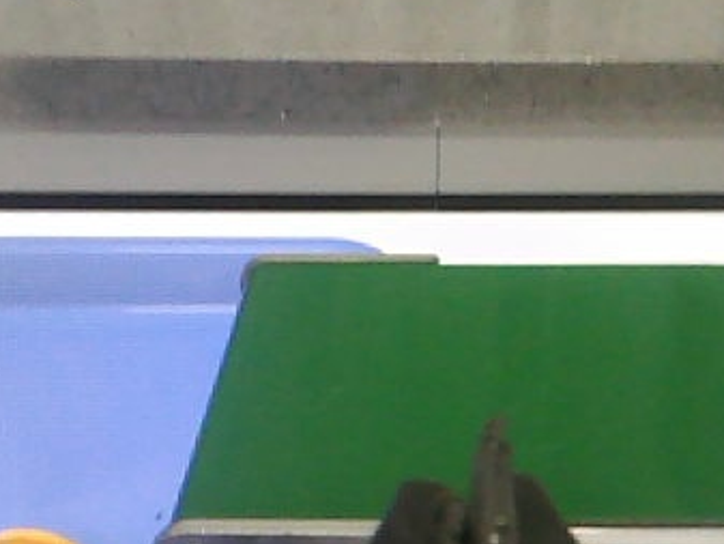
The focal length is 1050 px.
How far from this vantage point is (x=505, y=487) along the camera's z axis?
106mm

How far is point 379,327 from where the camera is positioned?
0.393 meters

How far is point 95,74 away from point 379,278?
0.783ft

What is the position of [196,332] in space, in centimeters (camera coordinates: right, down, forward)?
(-7.7, 2.8, 50.5)

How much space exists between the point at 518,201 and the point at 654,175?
3.11 inches

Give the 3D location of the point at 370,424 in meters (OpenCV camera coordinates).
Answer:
(0.003, 0.050, 0.345)

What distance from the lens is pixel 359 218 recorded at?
0.608 meters

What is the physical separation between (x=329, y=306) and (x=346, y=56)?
0.208 meters

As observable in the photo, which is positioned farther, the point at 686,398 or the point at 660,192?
the point at 660,192

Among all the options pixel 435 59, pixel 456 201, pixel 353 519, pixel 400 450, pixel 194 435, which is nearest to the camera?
pixel 353 519

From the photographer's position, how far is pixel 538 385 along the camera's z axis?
35.8cm

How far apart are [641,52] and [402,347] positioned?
0.273 metres

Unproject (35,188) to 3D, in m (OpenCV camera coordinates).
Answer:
(-0.183, -0.047, 0.622)

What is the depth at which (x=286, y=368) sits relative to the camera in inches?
14.70

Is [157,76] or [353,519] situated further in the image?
[157,76]

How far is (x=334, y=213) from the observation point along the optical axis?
614 millimetres

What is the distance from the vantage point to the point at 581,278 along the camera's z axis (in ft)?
1.364

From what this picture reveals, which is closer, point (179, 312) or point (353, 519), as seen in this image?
point (353, 519)

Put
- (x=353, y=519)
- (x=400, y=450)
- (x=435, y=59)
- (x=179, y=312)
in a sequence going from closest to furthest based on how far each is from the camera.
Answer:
(x=353, y=519)
(x=400, y=450)
(x=179, y=312)
(x=435, y=59)

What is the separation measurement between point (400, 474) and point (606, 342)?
0.332 ft

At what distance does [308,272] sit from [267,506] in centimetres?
13.2

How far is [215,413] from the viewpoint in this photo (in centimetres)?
35.4

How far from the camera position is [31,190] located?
2.045ft
